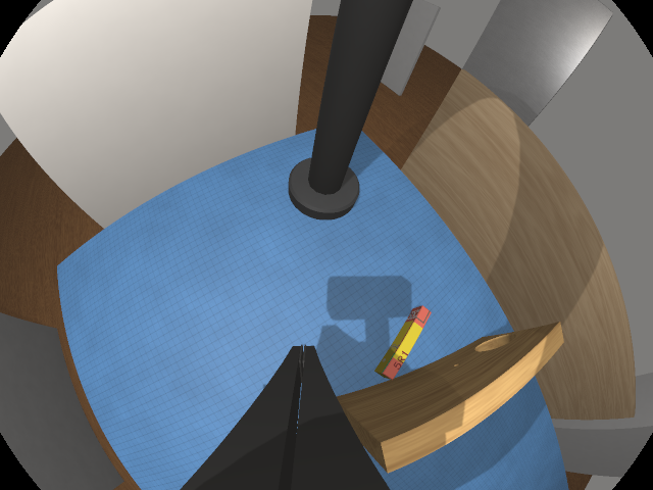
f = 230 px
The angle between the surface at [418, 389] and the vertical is 0°.
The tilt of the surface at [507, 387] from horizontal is 0°.
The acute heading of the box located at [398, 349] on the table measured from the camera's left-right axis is 53°.
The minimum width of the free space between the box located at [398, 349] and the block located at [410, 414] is 0.5 centimetres.
